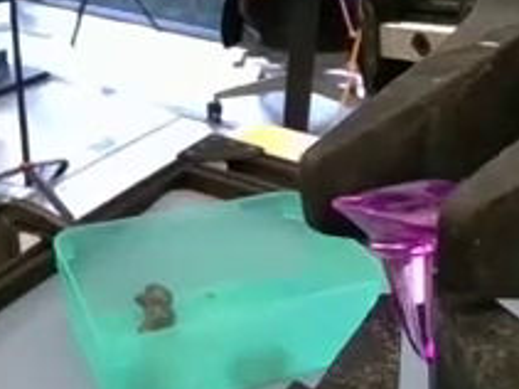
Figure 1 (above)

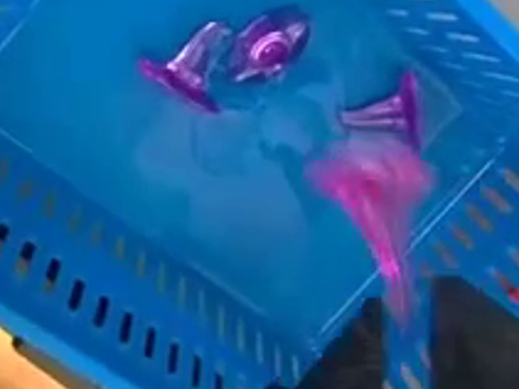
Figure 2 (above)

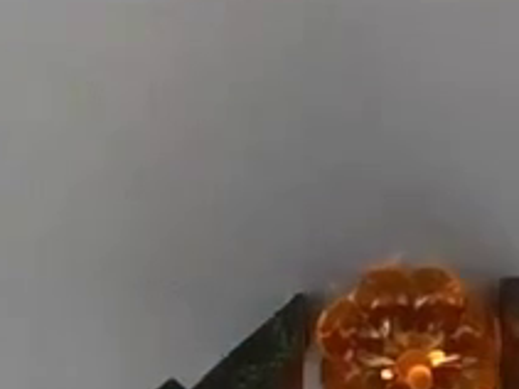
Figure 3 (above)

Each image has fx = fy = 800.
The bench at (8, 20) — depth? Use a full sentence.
In camera coordinates, the bench at (8, 20) has a depth of 97 millimetres.
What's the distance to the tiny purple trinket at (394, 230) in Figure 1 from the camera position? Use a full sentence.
The estimated depth of the tiny purple trinket at (394, 230) in Figure 1 from the camera is 101 millimetres.
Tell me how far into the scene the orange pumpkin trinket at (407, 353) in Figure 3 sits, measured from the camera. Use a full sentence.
The orange pumpkin trinket at (407, 353) in Figure 3 lies at roughly 95 millimetres from the camera.
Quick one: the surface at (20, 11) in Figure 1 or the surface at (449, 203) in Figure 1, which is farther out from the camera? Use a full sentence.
Of the pair the surface at (449, 203) in Figure 1 and the surface at (20, 11) in Figure 1, the one farther out is the surface at (20, 11) in Figure 1.
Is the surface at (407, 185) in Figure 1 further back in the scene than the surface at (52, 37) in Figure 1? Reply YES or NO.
NO
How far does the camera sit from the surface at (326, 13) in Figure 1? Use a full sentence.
The depth at the surface at (326, 13) in Figure 1 is 2329 millimetres.
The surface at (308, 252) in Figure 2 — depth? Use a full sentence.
The picture puts the surface at (308, 252) in Figure 2 at a depth of 234 millimetres.
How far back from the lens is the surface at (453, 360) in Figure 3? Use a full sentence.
Along the camera's viewing axis, the surface at (453, 360) in Figure 3 is 95 millimetres out.
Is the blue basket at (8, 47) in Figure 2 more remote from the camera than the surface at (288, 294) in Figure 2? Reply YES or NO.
NO
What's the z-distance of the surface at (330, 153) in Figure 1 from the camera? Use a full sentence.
The surface at (330, 153) in Figure 1 sits 110 millimetres from the camera.
